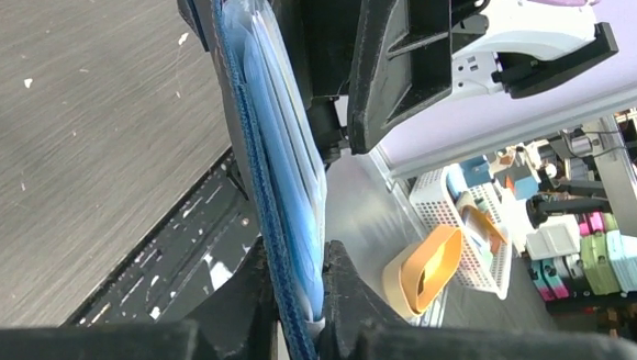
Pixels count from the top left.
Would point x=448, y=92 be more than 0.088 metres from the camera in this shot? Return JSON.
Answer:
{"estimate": true}
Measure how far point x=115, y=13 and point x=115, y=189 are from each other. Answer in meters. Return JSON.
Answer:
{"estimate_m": 0.220}
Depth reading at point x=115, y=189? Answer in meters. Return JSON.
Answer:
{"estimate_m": 0.494}
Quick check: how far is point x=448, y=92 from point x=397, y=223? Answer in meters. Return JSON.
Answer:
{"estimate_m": 0.803}
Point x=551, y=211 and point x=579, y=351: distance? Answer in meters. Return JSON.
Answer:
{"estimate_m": 1.606}
